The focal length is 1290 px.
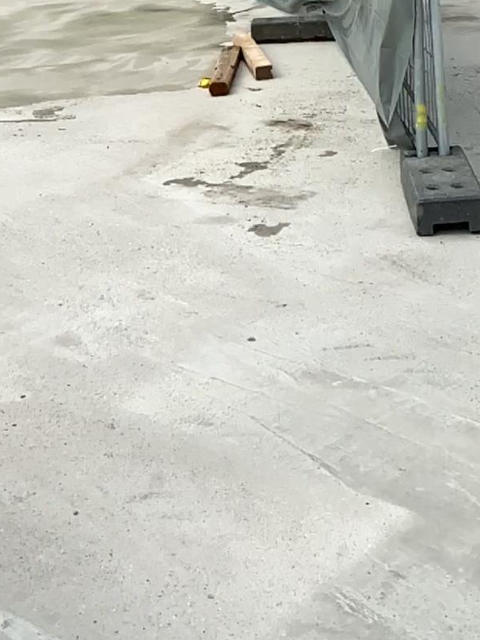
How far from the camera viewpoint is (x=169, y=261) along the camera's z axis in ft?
14.8

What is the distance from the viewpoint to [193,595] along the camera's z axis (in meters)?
2.72

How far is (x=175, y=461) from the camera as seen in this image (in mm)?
3247

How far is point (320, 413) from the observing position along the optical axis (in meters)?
3.45

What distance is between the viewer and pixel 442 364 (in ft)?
12.1

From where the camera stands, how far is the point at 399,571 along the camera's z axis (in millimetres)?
2781

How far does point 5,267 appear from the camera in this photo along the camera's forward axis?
4490 millimetres
